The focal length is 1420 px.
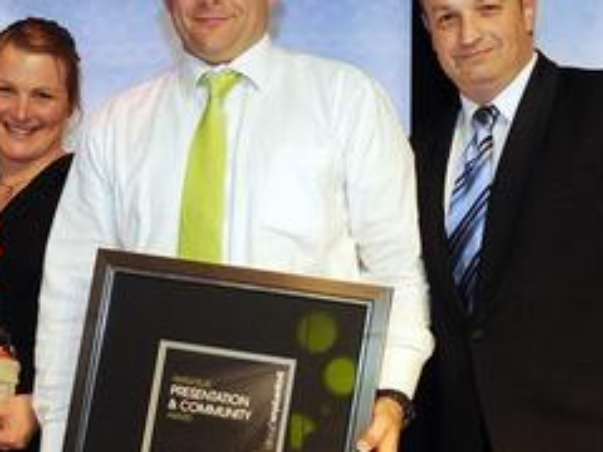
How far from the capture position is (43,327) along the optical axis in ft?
8.72

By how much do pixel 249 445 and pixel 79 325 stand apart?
1.55 ft

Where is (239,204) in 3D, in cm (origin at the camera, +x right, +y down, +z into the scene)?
(-11, -4, 256)

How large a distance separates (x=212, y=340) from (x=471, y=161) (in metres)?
0.74

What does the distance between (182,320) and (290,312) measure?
19 cm

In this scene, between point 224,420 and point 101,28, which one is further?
point 101,28

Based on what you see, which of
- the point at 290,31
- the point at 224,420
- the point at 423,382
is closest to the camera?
the point at 224,420

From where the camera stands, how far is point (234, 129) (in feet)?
8.63

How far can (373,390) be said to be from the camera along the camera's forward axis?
235 centimetres

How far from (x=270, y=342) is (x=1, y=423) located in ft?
2.19

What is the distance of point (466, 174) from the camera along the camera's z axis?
286 centimetres

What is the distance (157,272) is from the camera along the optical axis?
2.45 metres

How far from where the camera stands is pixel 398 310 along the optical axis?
254cm

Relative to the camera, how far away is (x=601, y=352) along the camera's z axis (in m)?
2.67

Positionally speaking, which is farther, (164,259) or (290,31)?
(290,31)

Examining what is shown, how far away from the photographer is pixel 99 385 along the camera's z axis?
245cm

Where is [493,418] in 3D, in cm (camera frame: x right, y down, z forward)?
(36, 36, 264)

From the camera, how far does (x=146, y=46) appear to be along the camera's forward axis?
3934 mm

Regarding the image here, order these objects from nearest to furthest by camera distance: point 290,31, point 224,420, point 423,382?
1. point 224,420
2. point 423,382
3. point 290,31

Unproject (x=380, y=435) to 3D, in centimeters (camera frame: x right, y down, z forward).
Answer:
(13, 35, 239)

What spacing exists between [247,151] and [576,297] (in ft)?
2.22

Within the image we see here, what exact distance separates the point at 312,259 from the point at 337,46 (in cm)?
142

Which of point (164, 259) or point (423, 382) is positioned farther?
point (423, 382)
